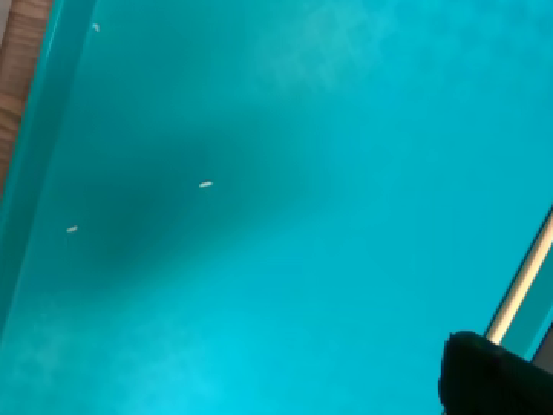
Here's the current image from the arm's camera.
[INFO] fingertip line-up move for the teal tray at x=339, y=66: 6.8 cm right / 1.1 cm up
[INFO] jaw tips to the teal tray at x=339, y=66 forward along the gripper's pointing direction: 17.9 cm
